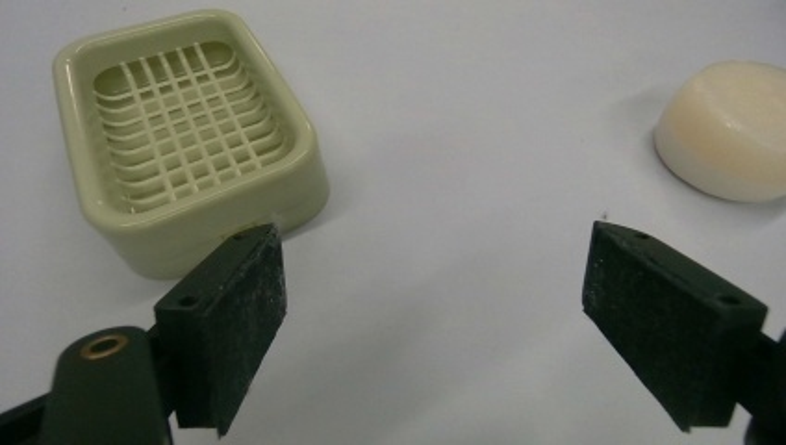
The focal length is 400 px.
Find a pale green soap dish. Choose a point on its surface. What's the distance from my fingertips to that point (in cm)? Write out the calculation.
Where the fingertips would meet: pixel (427, 249), depth ≈ 11.4 cm
Pale green soap dish: pixel (186, 130), depth ≈ 18.3 cm
Ahead = object depth − fingertip depth = 18.3 − 11.4 = 6.9 cm
Right of the fingertips ≈ -10.4 cm
Down from the fingertips ≈ -5.0 cm
Straight-line distance = √(ahead² + right² + down²) = √(6.9² + (-10.4)² + (-5.0)²) = 13.4 cm
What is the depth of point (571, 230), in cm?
17.4
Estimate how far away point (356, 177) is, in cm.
18.7
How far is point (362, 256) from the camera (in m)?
0.164
